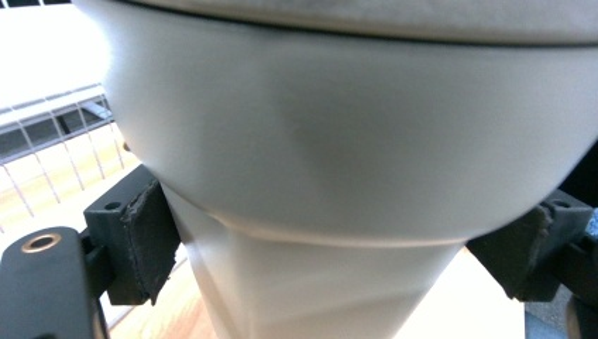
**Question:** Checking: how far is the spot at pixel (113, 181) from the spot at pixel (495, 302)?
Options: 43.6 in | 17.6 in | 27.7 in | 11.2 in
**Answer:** 17.6 in

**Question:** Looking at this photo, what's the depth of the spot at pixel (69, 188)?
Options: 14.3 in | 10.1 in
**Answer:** 14.3 in

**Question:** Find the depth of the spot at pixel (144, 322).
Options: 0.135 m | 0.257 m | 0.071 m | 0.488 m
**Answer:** 0.257 m

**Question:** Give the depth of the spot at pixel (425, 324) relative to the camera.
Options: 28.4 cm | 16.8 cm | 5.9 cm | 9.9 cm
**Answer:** 28.4 cm

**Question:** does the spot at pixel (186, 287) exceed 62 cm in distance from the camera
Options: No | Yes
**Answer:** No

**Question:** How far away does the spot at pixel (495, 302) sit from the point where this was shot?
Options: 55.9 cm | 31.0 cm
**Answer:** 31.0 cm

